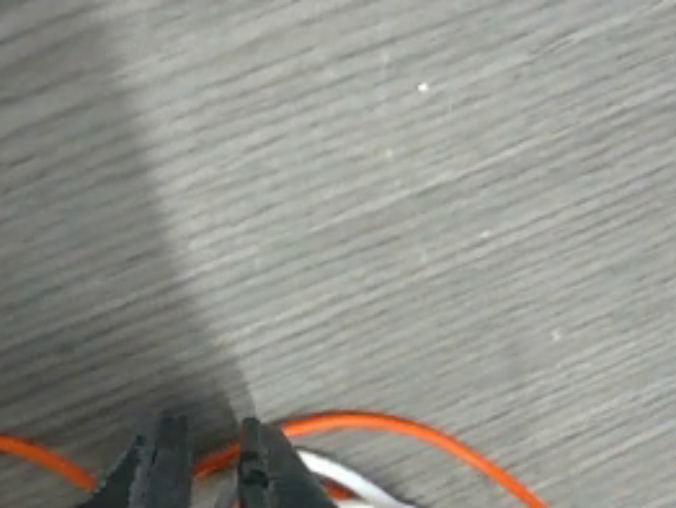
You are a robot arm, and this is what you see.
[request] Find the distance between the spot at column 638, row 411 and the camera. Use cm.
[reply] 18.2 centimeters
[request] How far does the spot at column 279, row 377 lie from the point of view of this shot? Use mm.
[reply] 153 millimeters
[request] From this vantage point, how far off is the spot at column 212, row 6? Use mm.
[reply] 135 millimeters
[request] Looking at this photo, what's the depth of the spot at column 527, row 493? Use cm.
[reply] 17.7 centimeters
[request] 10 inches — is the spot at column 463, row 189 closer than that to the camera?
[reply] yes
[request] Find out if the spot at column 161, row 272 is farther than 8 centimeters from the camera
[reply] yes
